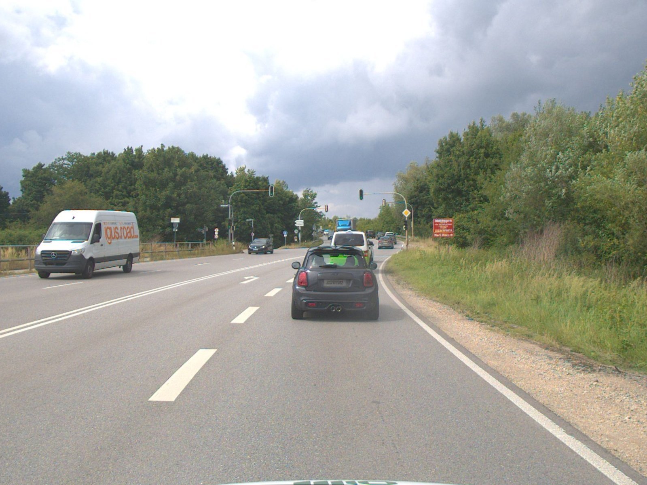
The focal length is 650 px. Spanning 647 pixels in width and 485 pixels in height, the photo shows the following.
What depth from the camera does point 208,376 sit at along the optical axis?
7.38m

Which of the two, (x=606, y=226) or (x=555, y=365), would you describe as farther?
(x=606, y=226)

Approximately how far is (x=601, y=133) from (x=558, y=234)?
4.53 meters

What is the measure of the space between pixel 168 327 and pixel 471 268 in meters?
17.1

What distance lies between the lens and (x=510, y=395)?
668 centimetres

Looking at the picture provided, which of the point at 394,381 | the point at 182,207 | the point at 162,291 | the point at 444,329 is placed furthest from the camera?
the point at 182,207

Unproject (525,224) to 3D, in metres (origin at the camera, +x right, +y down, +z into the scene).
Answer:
(9.13, -0.78, 29.71)

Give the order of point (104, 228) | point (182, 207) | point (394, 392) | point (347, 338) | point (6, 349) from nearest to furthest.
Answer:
point (394, 392)
point (6, 349)
point (347, 338)
point (104, 228)
point (182, 207)

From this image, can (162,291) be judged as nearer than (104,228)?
Yes

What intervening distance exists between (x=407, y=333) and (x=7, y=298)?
11412 millimetres

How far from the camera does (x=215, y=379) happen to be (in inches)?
284

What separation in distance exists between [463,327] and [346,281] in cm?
230

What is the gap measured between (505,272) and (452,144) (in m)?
37.8

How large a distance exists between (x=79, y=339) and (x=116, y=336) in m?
0.56

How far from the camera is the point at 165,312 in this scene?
1381cm

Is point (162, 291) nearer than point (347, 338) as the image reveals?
No

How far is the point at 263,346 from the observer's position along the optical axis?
31.2 feet

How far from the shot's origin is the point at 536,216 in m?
27.0

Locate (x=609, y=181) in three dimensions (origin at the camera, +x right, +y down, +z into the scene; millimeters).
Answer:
(7516, -1541, 17337)

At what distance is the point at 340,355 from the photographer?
889 cm

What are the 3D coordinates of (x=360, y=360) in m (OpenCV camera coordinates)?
(0.49, 1.46, 8.50)

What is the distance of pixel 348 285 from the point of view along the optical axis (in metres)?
12.4

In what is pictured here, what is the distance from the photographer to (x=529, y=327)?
42.1ft
